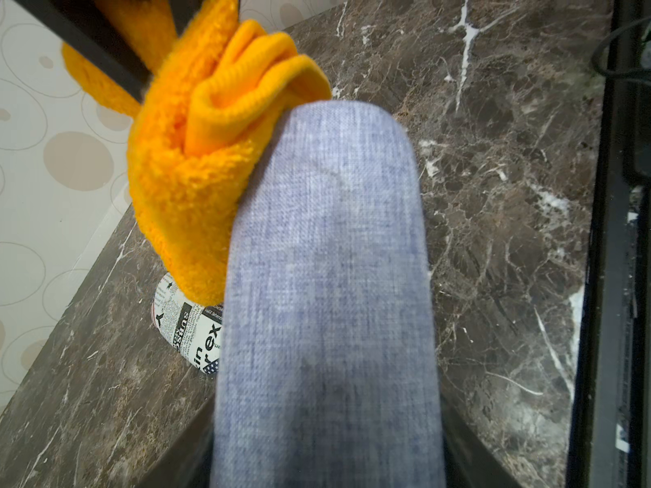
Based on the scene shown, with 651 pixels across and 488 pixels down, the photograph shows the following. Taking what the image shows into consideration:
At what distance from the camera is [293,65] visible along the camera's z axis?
8.1 cm

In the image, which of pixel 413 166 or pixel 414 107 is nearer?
pixel 413 166

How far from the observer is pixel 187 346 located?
257 mm

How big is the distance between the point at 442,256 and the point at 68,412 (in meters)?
0.50

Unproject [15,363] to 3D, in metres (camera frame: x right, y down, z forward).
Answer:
(-0.562, 0.204, 0.498)

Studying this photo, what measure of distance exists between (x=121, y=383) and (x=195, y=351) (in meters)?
0.17

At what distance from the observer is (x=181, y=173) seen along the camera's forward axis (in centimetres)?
7.2

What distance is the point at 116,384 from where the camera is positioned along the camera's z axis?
1.114 ft

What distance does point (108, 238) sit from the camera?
0.58 m

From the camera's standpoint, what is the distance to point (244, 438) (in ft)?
0.22

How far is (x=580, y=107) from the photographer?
0.662 feet

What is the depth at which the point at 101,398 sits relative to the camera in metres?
0.34

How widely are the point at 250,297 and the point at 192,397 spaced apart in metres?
0.26

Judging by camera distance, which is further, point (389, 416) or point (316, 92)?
point (316, 92)

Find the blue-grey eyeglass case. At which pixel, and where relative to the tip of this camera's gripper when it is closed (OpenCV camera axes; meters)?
(328, 295), offset (0.000, -0.037, -0.023)

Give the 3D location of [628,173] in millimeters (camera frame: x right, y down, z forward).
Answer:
(186, -41, 166)

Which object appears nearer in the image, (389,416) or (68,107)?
(389,416)

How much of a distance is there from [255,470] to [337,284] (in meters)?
0.04
